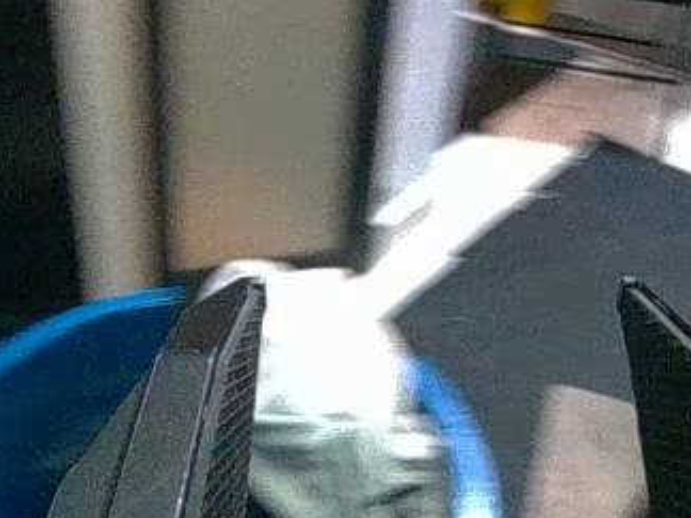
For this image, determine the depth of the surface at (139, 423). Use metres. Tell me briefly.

Somewhere near 0.076 m.

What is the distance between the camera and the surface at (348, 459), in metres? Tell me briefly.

That's 0.476 m.

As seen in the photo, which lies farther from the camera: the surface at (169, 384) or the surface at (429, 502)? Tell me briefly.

It would be the surface at (429, 502).

